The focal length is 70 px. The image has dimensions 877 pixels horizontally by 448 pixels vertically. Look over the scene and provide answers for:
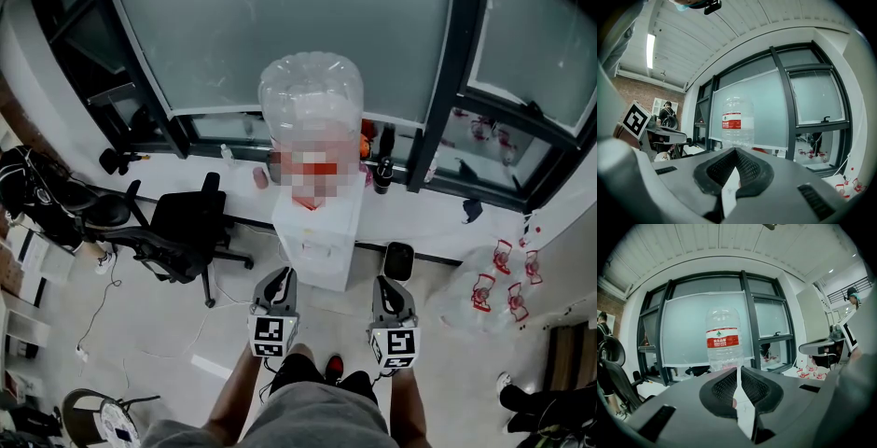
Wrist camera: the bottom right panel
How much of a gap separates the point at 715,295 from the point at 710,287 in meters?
0.30

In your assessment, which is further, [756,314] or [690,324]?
[756,314]

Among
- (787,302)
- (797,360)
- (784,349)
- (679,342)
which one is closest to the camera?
(679,342)

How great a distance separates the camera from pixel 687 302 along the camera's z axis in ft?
2.99

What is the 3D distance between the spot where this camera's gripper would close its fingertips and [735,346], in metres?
0.25

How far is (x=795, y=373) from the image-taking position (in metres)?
0.88

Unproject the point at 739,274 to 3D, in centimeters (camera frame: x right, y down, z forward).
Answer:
(3.2, -134.7, 114.4)

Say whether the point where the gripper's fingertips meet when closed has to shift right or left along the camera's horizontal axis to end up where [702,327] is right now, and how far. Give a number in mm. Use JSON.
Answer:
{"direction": "left", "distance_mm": 552}

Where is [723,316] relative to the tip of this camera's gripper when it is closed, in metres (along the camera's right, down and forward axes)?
(-0.089, -0.160, 0.241)

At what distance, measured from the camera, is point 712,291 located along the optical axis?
1.07 metres

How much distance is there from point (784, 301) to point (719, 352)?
5.423 ft

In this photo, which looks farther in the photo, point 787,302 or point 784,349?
point 784,349

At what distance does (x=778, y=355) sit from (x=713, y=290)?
2.08m

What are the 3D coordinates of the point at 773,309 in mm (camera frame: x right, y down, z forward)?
(720, -533, 1196)

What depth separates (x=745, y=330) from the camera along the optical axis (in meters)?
1.06

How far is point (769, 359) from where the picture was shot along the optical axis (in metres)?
1.45

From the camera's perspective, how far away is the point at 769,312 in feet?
3.84

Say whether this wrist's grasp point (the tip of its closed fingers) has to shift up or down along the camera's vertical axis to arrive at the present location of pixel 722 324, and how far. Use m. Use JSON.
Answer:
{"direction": "up", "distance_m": 0.114}

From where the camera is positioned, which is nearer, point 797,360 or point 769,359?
point 797,360

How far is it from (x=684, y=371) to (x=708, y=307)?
1.39 metres

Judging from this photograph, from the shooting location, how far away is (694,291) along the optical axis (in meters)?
1.00

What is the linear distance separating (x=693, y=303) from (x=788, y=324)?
1862mm

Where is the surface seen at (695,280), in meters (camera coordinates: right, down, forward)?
(-0.910, -1.199, 1.026)

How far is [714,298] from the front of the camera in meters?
1.00

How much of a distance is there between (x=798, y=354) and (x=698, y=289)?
2.38 metres

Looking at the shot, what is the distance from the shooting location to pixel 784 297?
121.1cm

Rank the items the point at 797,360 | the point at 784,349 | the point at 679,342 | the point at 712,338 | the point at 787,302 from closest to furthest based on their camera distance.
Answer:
the point at 712,338
the point at 679,342
the point at 797,360
the point at 787,302
the point at 784,349
